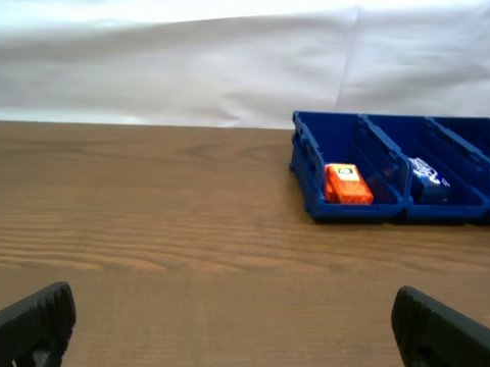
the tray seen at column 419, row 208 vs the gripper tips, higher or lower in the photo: higher
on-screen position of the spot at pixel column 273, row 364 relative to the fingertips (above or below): below
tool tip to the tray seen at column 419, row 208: 346 mm
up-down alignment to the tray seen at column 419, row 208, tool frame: down 114 mm
